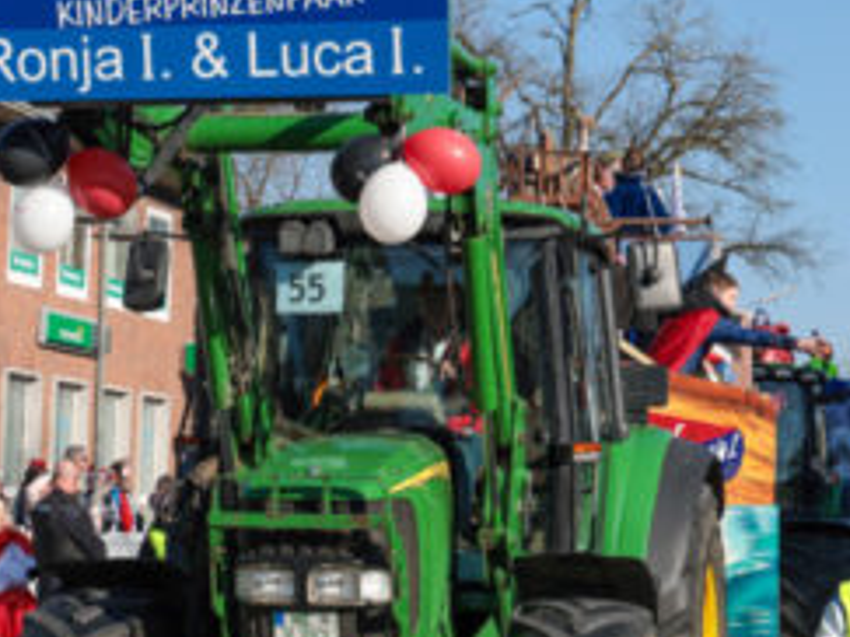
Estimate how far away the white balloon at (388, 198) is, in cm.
895.3
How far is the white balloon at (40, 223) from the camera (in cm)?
939.8
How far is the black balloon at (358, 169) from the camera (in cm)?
910.5
